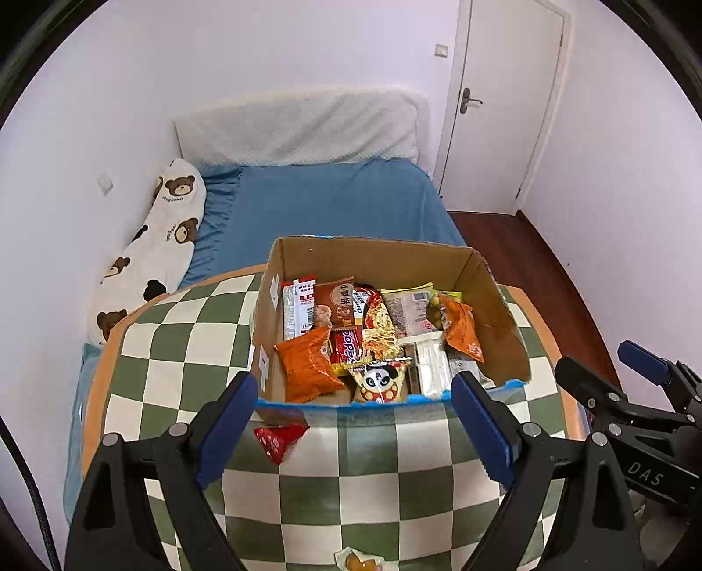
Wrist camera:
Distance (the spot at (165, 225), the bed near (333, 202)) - 786 mm.
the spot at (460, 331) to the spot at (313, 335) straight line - 198 mm.
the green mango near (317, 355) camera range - No green mango in view.
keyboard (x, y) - No keyboard in this image.
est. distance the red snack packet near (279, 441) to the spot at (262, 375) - 88 mm.
